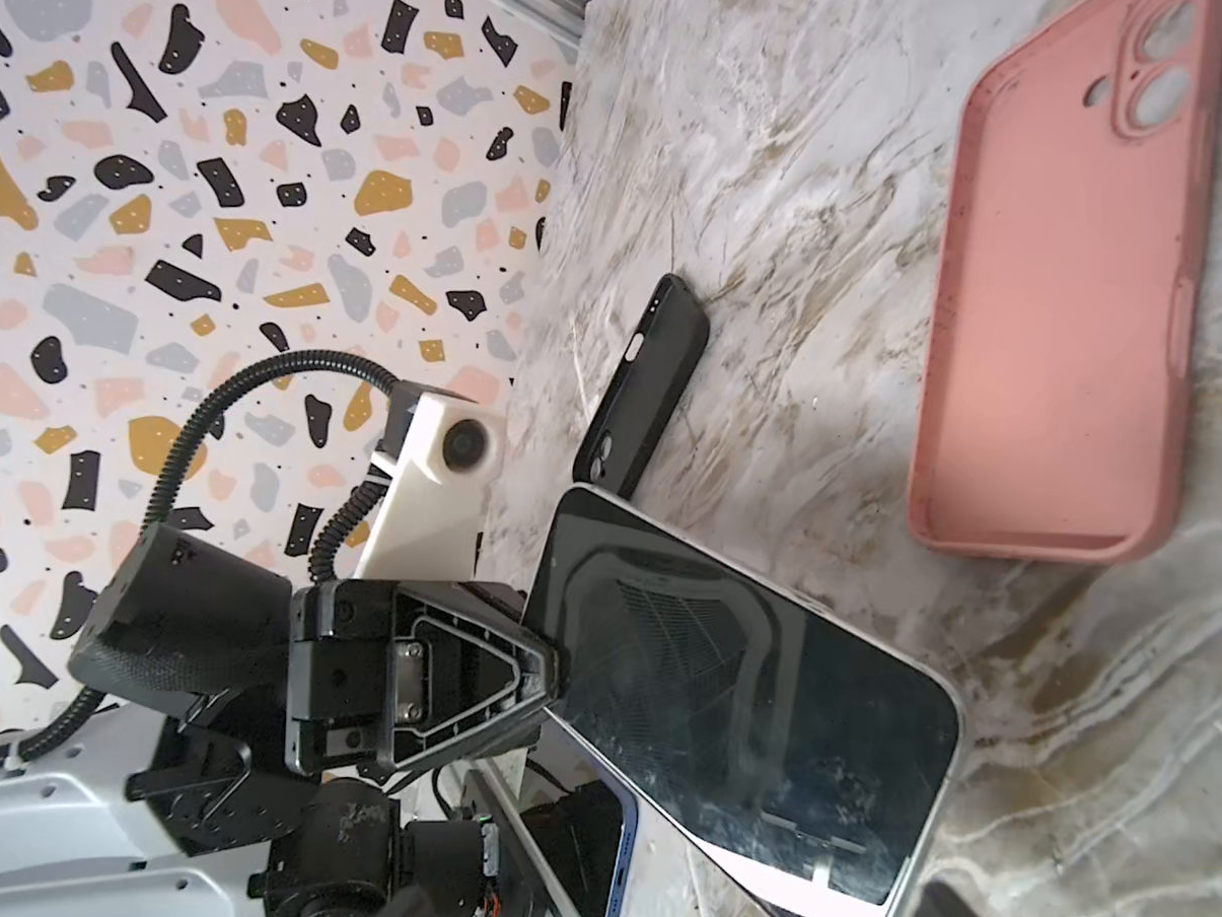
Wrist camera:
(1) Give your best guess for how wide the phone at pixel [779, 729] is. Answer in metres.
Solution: I'd put it at 0.07 meters.
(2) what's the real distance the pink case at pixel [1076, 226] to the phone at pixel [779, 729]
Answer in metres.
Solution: Roughly 0.16 meters in a straight line.
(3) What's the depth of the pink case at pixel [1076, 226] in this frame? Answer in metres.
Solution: 0.19 meters, roughly.
